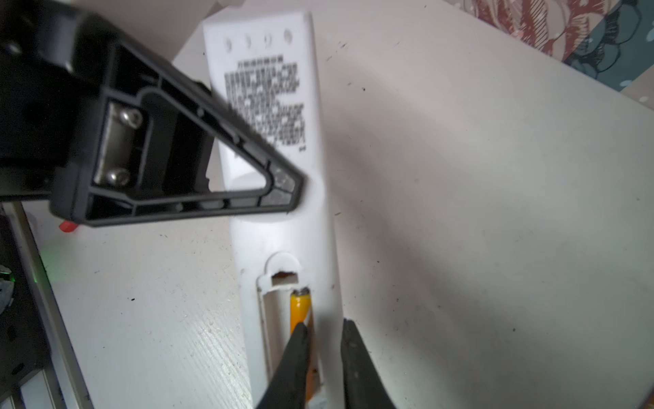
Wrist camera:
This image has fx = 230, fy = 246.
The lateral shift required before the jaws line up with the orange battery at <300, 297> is 1.0 centimeters left.
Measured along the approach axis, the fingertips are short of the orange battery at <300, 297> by 1.3 centimeters.
